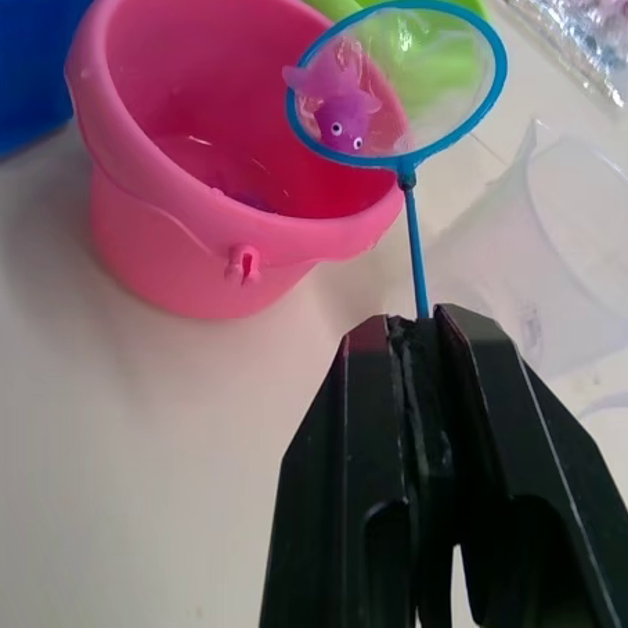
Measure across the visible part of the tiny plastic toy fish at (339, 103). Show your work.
Real size ≈ 3.3 cm
Opposite edges: (314, 59), (363, 143)
Apparent size = √((363 - 314)² + (143 - 59)²) = 97 px
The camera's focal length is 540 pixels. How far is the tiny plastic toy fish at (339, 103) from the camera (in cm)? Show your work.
Depth = focal length · real size / apparent size = 540 · 3.3 / 97 = 18.4 cm
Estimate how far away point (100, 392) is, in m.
0.177
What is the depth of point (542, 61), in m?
0.488
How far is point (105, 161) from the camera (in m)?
0.144
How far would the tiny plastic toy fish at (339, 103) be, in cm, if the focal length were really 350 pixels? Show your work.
Depth = focal length · real size / apparent size = 350 · 3.3 / 97 = 11.9 cm
